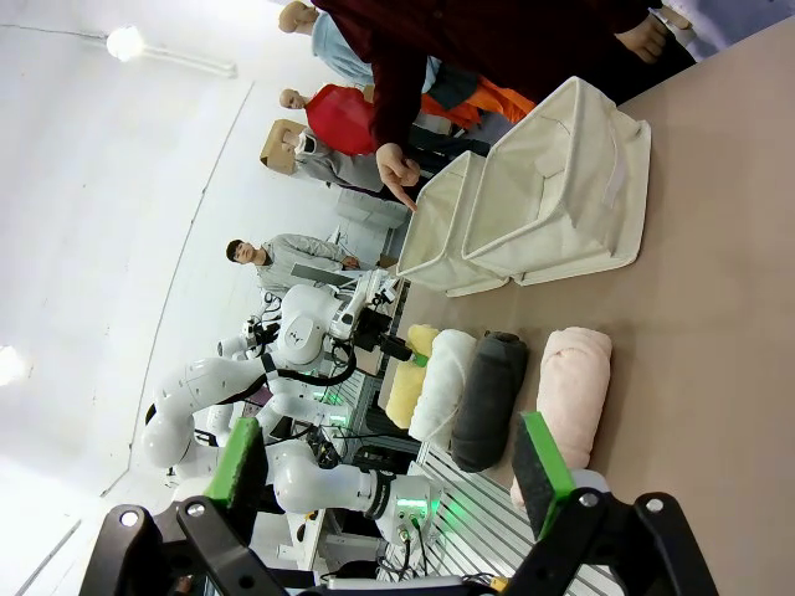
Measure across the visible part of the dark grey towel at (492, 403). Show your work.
Real size ≈ 7.5 cm
Edges: (463, 395), (512, 409)
Size in the image = √((512 − 463)² + (409 − 395)²) = 51 px
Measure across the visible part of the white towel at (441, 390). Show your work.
Real size ≈ 19.8 cm
Edges: (428, 439), (458, 332)
Size in the image = √((458 − 428)² + (439 − 332)²) = 111 px
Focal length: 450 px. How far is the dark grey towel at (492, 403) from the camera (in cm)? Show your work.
Distance from the camera = focal length × real size ÷ size in the image = 450 × 7.5 ÷ 51 = 66.2 cm
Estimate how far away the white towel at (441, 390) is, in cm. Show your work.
Distance from the camera = focal length × real size ÷ size in the image = 450 × 19.8 ÷ 111 = 80.3 cm
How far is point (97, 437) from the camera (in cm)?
386.8
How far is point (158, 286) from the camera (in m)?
4.159
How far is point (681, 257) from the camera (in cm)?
42.8
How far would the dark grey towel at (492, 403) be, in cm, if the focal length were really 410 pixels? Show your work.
Distance from the camera = focal length × real size ÷ size in the image = 410 × 7.5 ÷ 51 = 60.3 cm
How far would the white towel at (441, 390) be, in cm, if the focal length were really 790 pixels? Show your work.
Distance from the camera = focal length × real size ÷ size in the image = 790 × 19.8 ÷ 111 = 140.9 cm
